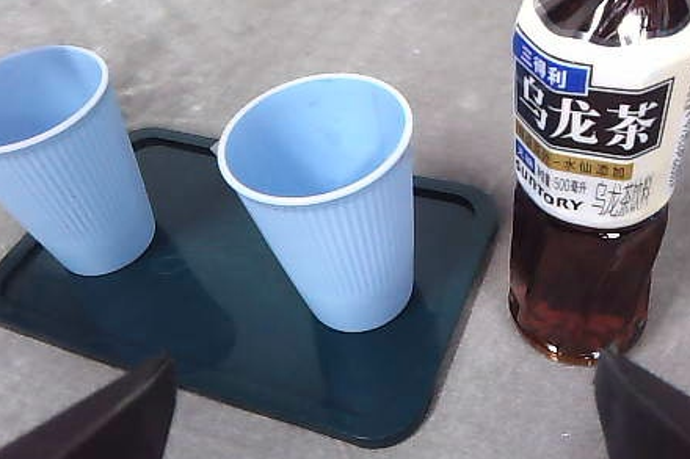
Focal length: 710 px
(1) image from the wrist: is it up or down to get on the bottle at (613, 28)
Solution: up
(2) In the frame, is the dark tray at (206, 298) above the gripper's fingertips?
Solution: Yes.
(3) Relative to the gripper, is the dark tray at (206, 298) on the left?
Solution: Yes.
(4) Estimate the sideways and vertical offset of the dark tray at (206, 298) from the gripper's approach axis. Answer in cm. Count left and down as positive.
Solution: [9.4, 10.8]
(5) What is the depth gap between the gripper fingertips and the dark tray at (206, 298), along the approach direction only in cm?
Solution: 22.6
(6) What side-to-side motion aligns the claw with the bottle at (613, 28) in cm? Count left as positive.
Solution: -6.5
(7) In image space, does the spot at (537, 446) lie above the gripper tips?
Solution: No.
